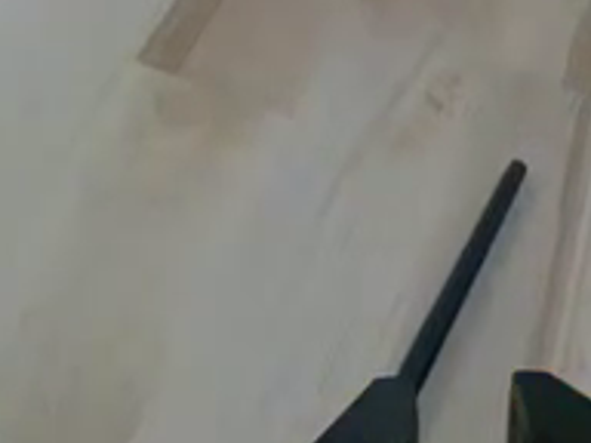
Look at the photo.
how far point x=47, y=321 from point x=530, y=296
Report lengths in inches. No need to be exact. 4
Taking depth into account, what's the distance between point x=164, y=176 and point x=392, y=78, in inches? No need to be exact. 3
What's the z-distance of point x=232, y=386 from the camera, in inches? No need to be exact. 8
